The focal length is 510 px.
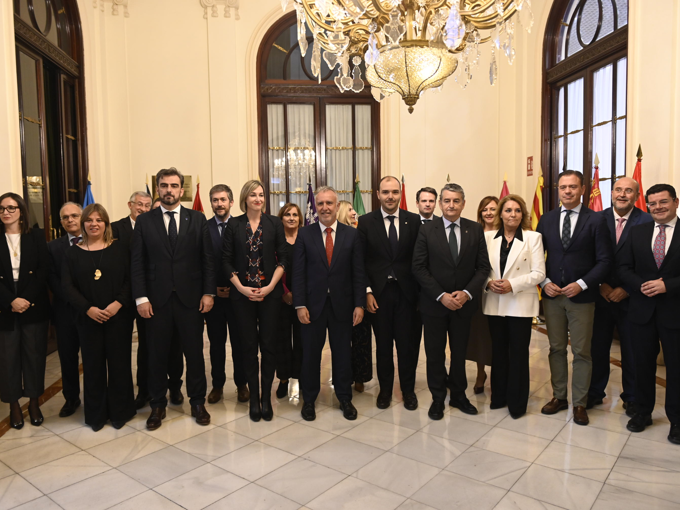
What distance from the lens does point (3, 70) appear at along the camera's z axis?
14.3ft

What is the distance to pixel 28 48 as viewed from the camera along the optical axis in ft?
17.8

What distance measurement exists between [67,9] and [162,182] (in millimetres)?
4713

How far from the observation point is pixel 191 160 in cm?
764

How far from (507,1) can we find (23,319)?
431 cm

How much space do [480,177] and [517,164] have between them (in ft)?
1.96

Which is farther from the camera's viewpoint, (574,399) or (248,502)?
(574,399)

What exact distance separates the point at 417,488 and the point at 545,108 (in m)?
6.35

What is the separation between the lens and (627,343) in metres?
3.71

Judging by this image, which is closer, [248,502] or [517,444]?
[248,502]

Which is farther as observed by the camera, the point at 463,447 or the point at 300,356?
the point at 300,356

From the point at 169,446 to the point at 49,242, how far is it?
177cm

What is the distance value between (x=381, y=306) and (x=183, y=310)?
1410mm

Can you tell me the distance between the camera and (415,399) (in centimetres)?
386

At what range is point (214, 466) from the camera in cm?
298

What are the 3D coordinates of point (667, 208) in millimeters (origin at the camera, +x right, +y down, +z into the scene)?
(2057, -289, 3200)

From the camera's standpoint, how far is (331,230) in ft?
11.9

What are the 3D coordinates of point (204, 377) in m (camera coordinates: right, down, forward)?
(-0.97, 0.88, 3.65)

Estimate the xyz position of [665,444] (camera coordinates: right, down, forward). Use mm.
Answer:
(2050, 1191, 3210)

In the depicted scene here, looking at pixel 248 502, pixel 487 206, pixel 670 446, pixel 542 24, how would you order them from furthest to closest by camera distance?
pixel 542 24, pixel 487 206, pixel 670 446, pixel 248 502

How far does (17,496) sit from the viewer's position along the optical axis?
268cm

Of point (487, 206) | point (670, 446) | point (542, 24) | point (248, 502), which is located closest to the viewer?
point (248, 502)

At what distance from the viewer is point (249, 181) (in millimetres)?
3621
